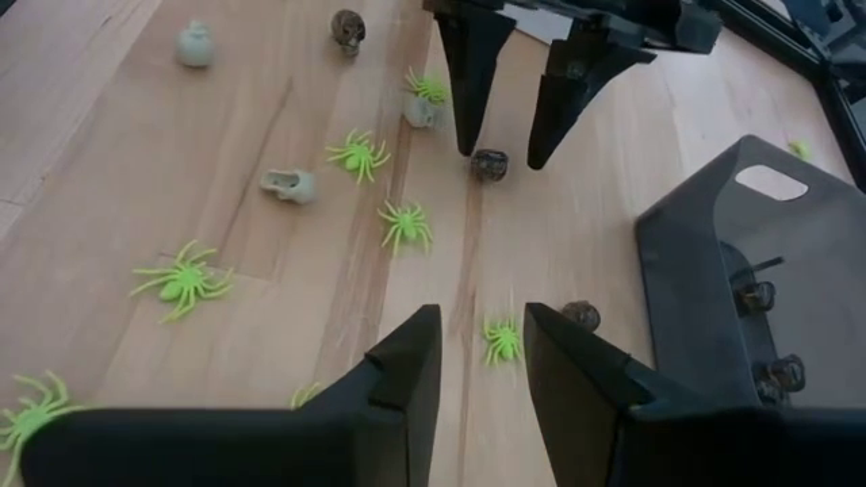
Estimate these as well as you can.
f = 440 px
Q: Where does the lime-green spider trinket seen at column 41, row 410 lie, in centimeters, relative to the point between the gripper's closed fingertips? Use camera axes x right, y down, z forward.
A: (-13.8, 3.5, 3.1)
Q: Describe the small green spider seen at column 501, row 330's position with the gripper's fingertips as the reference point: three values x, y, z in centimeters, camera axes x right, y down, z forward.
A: (2.3, 2.5, 11.5)
